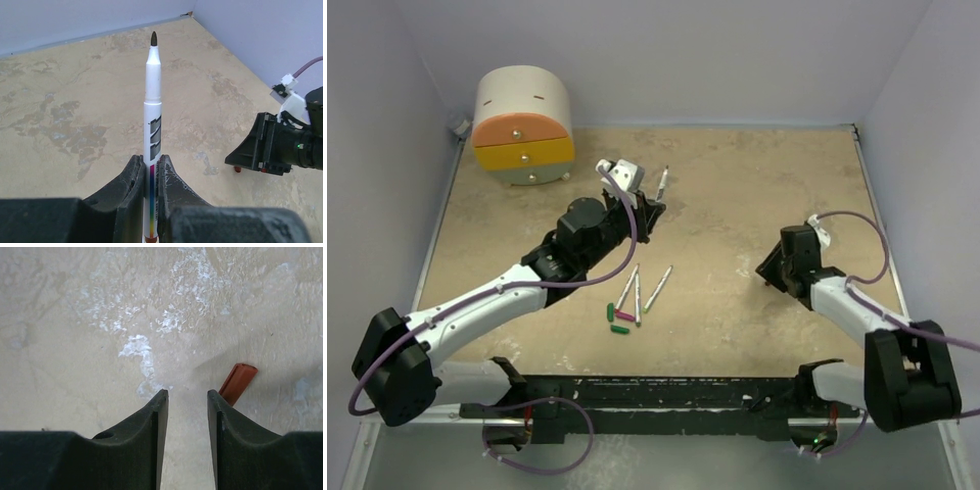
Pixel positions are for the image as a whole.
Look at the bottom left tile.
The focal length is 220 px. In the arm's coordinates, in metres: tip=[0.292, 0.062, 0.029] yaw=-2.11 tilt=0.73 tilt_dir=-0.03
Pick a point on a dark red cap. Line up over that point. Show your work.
Dark red cap: at (238, 382)
Spot straight below the gripper: (198, 385)
Offset right in the picture ≈ 0.030 m
Offset up in the picture ≈ 0.008 m
Picture right, in the arm's axes = (cos(yaw), sin(yaw)) = (cos(-2.11), sin(-2.11)) = (-0.513, -0.858)
Picture up, in the arm's axes = (-sin(yaw), cos(yaw)) = (0.858, -0.513)
Move = offset right × picture right + offset up × picture up = 0.030 × (-0.513, -0.858) + 0.008 × (0.858, -0.513) = (-0.009, -0.030) m
New position = tip + move = (0.292, 0.062) + (-0.009, -0.030) = (0.283, 0.032) m
Distance to move = √((-0.009)² + (-0.030)²) = 0.031 m
Lined up before moving (within 0.02 m)? 0.031 ≥ 0.02, so no
